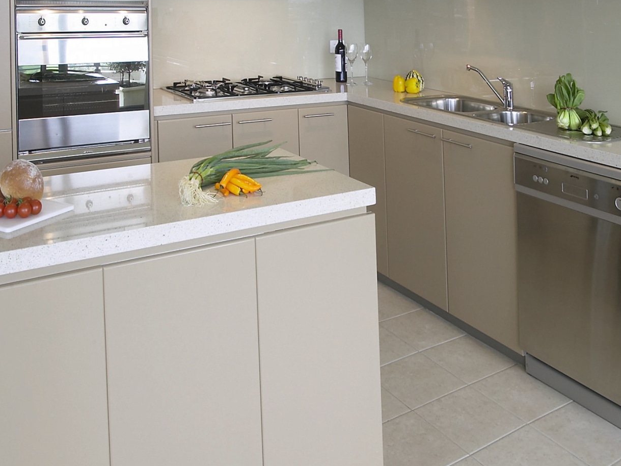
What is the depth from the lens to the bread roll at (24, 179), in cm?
173.4
